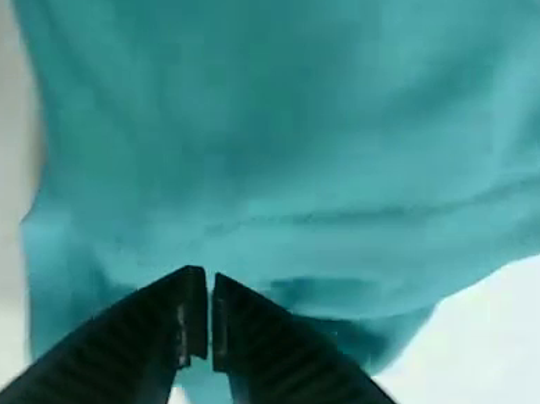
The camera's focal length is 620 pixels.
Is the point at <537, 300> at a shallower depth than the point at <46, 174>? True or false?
false

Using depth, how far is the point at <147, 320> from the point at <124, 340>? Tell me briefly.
roughly 0.8 cm

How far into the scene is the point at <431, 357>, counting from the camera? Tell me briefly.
It's about 21.5 cm away.

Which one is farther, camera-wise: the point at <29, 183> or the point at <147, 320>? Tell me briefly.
The point at <29, 183>, it's more distant.

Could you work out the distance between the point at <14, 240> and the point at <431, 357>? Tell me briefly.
It comes to 14.0 cm.

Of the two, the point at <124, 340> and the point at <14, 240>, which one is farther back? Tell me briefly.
The point at <14, 240>.

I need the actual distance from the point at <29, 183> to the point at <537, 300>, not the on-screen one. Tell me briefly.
They're about 16.6 cm apart.

